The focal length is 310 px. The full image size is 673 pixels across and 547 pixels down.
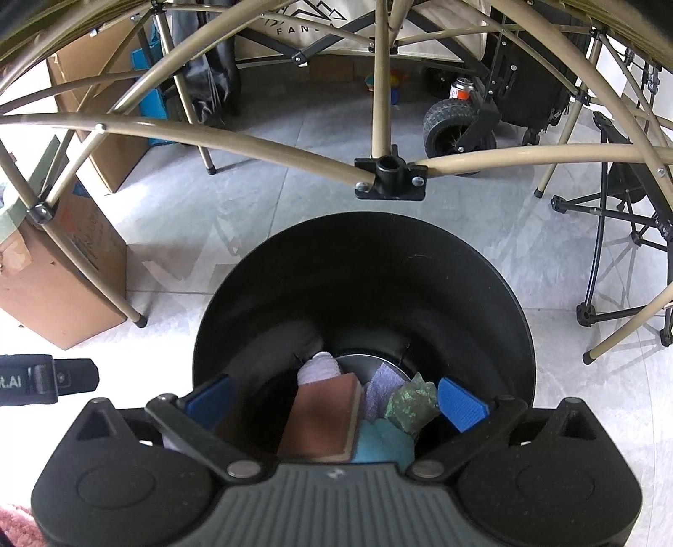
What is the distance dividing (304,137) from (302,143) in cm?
2.8

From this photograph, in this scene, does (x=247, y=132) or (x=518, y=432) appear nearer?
(x=518, y=432)

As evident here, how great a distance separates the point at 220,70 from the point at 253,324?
0.613 metres

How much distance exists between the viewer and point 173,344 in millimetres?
486

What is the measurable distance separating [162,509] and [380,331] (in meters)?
0.356

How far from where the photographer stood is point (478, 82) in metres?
0.540

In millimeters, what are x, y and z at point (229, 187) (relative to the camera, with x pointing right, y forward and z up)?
(-256, 671, 273)

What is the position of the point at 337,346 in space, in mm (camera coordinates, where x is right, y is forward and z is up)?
(-1, 413, -57)

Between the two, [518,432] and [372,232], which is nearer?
[518,432]

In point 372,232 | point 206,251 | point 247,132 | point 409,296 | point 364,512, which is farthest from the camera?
point 247,132

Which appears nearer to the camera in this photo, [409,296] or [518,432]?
[518,432]

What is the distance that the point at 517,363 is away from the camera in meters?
0.188

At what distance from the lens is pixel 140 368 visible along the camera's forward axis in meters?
0.465

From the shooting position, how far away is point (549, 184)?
66.3cm

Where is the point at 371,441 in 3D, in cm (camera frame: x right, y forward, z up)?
(3.3, 29.5, -13.9)

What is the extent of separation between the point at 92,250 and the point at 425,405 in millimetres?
597

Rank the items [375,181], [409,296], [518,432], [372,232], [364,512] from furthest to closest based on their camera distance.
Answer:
[409,296] → [372,232] → [375,181] → [518,432] → [364,512]

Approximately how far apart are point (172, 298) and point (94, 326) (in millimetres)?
184

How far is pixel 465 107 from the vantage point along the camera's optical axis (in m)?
0.540

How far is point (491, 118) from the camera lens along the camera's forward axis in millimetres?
505

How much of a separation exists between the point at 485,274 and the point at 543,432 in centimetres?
16.9

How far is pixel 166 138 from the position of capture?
16.5 centimetres

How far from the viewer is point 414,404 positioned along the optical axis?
1.080 feet
